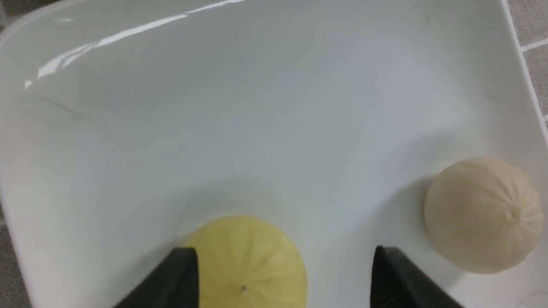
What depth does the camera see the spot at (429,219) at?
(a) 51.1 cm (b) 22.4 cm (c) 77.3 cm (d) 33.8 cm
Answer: b
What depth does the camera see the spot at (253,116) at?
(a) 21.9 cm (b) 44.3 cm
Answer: a
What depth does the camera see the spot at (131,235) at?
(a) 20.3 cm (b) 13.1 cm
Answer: a
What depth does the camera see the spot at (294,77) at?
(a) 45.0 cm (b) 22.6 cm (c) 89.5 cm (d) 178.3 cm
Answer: b
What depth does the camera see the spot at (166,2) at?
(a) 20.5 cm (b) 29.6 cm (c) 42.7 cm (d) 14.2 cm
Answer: a
